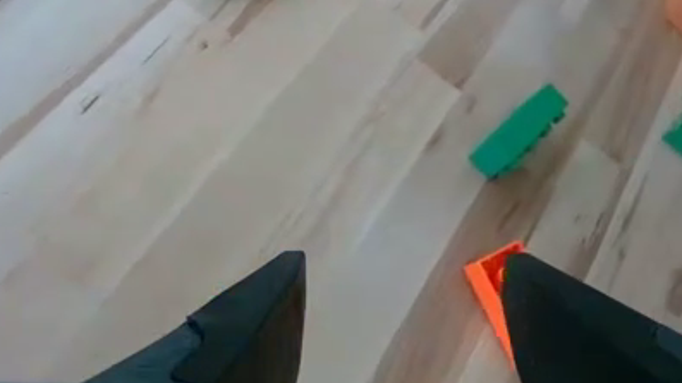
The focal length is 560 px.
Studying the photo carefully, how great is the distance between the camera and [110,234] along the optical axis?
0.296 meters

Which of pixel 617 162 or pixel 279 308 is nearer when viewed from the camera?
pixel 279 308

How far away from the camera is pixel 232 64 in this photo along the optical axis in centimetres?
34.3

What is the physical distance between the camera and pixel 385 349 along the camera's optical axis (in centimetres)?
31.2

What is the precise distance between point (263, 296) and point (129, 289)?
0.232 m

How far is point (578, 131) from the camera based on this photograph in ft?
1.272

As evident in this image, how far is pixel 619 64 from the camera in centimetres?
41.6

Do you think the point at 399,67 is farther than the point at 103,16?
Yes

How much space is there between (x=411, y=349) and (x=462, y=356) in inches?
1.24

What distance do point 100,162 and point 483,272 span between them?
0.220 metres

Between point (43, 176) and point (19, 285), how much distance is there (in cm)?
5.8

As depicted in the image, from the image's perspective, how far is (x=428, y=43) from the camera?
381 mm

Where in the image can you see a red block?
(493,282)

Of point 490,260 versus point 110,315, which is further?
point 490,260

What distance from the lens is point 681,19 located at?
0.431m

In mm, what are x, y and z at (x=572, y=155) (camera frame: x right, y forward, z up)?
(161, 380, 25)

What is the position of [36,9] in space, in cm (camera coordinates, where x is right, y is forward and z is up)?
(-17.4, 32.3, 10.5)

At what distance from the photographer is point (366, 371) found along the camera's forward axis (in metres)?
0.306
